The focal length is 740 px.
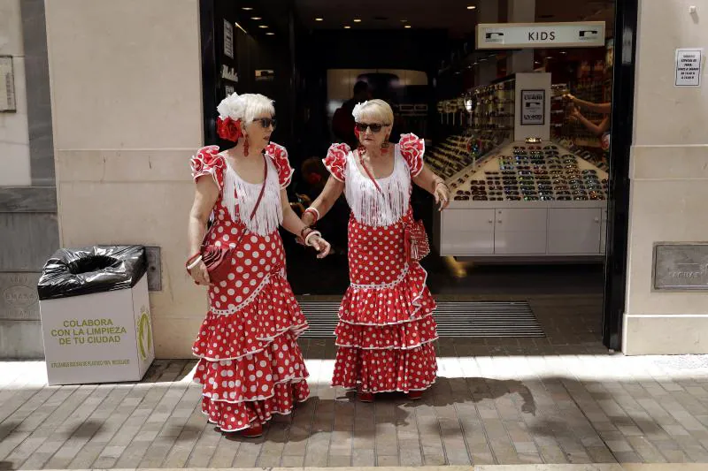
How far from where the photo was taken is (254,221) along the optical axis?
3.96 m

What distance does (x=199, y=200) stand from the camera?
152 inches

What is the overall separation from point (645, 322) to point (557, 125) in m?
4.03

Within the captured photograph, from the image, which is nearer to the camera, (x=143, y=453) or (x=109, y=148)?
(x=143, y=453)

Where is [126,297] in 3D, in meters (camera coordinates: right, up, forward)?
(-1.44, -0.39, 4.65)

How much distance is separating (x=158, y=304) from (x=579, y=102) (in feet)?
20.1

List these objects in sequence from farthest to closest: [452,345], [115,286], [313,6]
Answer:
[313,6] → [452,345] → [115,286]

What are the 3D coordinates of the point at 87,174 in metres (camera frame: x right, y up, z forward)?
(-1.81, 0.41, 5.01)

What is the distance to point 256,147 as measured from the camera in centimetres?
396

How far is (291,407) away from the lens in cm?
421

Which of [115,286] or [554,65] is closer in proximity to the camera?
[115,286]

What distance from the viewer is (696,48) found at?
4992mm

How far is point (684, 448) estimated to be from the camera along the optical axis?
3.78 meters

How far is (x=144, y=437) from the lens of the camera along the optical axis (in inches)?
157

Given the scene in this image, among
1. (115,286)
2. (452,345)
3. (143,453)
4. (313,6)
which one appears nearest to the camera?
(143,453)

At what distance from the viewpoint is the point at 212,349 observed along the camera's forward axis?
12.9 feet

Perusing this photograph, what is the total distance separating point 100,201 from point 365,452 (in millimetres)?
2572

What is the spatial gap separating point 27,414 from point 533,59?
699 centimetres

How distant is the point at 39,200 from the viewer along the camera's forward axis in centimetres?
509

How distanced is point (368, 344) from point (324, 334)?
144cm

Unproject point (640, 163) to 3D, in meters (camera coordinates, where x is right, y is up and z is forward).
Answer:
(1.97, 0.49, 5.08)

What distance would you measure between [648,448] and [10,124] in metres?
4.47

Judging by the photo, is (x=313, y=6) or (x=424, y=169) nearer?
(x=424, y=169)
